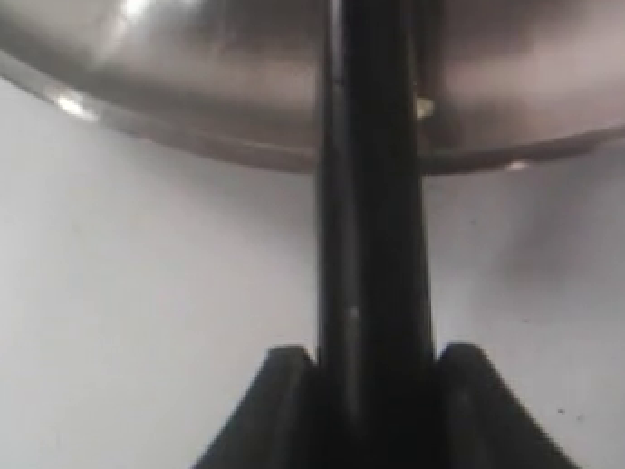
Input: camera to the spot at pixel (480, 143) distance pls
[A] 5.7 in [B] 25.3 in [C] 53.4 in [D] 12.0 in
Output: [A] 5.7 in
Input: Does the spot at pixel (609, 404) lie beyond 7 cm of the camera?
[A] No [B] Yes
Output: [B] Yes
